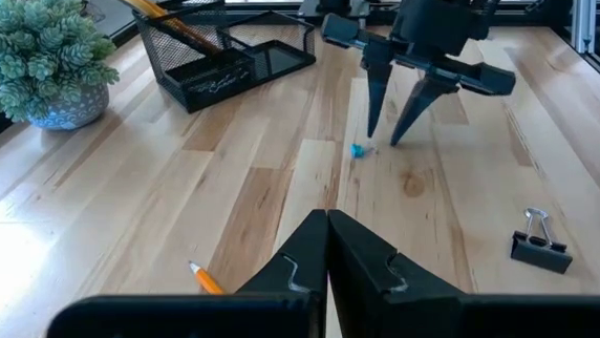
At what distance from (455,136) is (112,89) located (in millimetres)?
447

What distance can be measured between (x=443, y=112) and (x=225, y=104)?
0.858 feet

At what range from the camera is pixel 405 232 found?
0.264 m

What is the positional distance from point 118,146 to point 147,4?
0.162 metres

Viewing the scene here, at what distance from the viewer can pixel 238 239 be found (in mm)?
268

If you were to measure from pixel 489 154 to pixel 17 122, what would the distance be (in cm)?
54.5

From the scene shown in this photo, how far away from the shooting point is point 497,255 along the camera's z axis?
0.244m

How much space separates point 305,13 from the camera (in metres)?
0.613

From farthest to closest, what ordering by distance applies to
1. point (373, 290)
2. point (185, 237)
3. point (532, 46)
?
point (532, 46) → point (185, 237) → point (373, 290)

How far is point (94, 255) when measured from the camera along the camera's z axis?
263mm

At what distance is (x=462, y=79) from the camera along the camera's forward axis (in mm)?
312

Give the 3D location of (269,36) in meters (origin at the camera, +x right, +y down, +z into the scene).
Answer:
(-0.054, -0.232, 0.591)

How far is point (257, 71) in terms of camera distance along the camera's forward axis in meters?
0.447

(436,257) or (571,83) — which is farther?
(571,83)

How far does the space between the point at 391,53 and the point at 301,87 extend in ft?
0.526

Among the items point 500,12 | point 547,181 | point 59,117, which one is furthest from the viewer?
point 500,12

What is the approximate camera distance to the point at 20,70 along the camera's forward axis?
311 millimetres

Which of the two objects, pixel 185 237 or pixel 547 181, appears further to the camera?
pixel 547 181

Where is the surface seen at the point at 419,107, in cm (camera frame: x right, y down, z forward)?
(11.6, -6.0, 33.1)

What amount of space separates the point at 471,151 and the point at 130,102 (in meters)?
0.413

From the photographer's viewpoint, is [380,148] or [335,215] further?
[380,148]

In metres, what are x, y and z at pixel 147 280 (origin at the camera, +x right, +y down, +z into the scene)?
(-0.110, 0.080, 0.244)

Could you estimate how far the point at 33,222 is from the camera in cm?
29.3
